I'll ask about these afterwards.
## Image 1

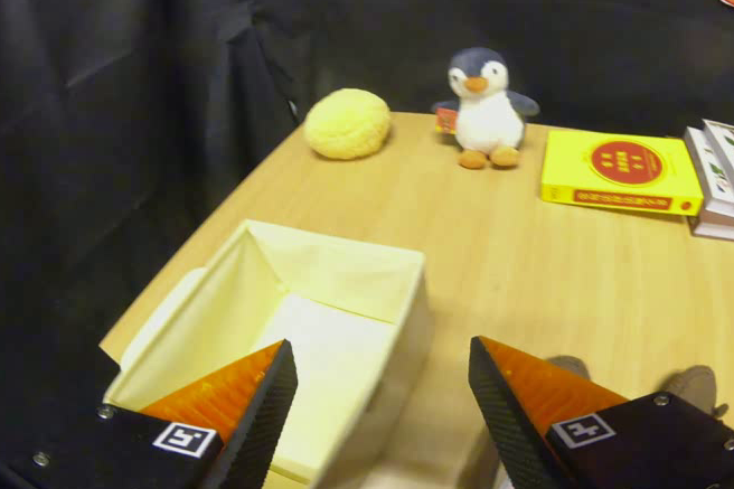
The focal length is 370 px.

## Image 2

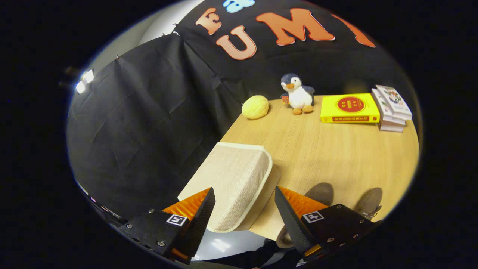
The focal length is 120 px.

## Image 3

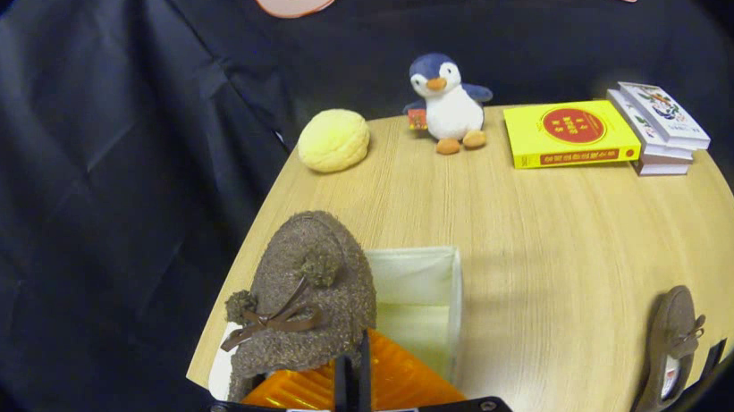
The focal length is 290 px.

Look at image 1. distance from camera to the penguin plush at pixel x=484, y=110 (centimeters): 58.9
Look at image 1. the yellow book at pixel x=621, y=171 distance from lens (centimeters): 47.3
